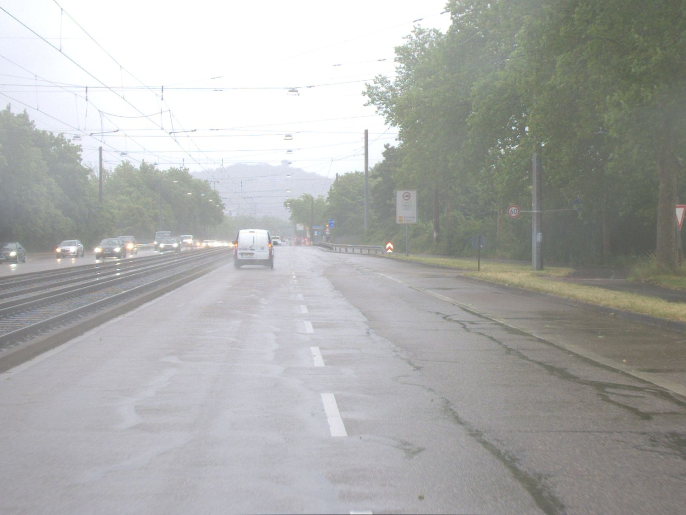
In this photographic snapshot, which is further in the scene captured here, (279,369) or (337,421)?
(279,369)

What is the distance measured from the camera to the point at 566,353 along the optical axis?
62.9 feet

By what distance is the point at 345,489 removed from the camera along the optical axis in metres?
8.93

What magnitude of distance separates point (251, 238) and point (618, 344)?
43355mm

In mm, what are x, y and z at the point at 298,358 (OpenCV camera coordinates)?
(-559, 1258, 18469)

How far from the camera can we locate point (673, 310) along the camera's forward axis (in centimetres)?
2648

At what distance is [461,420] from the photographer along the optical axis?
12250mm

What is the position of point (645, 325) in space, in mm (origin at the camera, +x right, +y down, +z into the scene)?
(5190, 1152, 25220)

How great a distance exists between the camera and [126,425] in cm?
1180

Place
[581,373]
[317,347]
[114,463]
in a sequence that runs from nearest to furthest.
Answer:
[114,463], [581,373], [317,347]

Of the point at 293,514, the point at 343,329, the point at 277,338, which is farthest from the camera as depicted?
the point at 343,329

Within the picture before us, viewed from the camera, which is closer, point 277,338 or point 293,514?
point 293,514

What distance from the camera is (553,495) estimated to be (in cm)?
870

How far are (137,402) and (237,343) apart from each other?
283 inches

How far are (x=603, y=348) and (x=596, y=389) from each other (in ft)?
17.9

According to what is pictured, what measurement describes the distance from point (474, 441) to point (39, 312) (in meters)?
21.5

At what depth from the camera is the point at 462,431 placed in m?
11.6

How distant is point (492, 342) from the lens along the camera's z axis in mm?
21053

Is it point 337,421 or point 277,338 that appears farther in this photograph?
point 277,338

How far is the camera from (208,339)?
2138 cm

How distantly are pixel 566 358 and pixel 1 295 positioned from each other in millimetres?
25056

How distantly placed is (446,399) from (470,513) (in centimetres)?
560

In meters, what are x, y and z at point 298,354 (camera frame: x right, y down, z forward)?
(-0.58, 1.25, 19.12)
